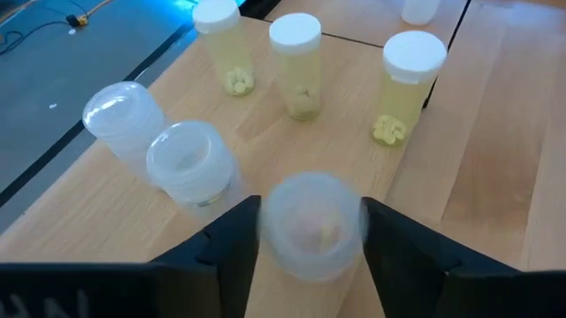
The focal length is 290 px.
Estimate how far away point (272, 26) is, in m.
0.147
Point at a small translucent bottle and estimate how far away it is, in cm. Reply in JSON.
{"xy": [295, 31], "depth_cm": 14.4}
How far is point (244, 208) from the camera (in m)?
0.092
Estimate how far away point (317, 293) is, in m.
0.139
